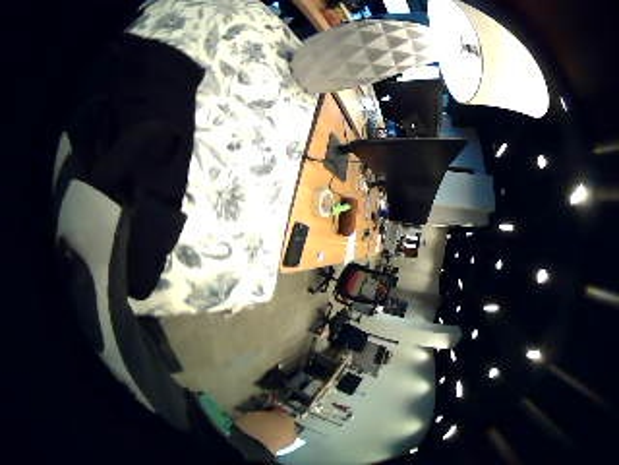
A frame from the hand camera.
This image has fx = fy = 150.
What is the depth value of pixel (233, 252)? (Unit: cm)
around 25.5 cm
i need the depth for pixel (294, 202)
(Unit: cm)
around 47.1 cm
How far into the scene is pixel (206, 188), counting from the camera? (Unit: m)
around 0.201 m
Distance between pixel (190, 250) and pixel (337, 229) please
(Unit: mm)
around 663 mm
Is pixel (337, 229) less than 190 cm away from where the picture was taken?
yes
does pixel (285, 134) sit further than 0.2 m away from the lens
yes
